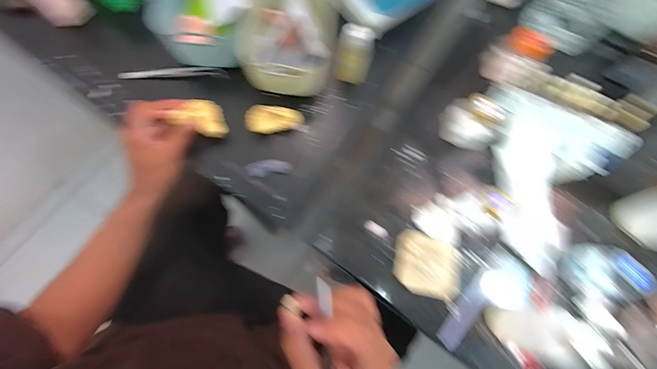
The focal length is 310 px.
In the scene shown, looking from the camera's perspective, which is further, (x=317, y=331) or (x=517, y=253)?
(x=517, y=253)

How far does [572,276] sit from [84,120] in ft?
3.914

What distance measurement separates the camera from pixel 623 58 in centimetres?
47.7

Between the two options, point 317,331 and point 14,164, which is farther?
point 14,164

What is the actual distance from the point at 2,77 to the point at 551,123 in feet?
3.607

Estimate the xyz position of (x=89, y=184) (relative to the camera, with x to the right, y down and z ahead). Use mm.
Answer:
(-826, -1, 1062)

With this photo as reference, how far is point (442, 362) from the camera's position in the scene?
1.092m

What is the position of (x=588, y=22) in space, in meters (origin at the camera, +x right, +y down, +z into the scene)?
(0.396, -0.247, 0.469)

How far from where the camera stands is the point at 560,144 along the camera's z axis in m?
0.402

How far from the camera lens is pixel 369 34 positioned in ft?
1.424

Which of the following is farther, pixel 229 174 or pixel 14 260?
pixel 14 260

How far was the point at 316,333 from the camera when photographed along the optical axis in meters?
0.222

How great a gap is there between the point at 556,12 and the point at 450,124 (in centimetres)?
28.7

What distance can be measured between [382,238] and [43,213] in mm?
1187

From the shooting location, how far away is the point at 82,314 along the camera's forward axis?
1.247ft

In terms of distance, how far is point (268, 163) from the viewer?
0.459 metres

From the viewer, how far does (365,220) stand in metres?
0.387

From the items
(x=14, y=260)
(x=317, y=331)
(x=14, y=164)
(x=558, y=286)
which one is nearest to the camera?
(x=317, y=331)

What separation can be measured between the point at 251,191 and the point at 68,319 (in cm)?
26.6

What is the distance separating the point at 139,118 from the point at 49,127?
71.3cm

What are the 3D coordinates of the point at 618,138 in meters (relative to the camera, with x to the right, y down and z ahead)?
(0.371, -0.059, 0.394)

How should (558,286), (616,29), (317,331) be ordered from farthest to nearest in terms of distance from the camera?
(616,29), (558,286), (317,331)

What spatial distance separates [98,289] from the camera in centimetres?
38.7
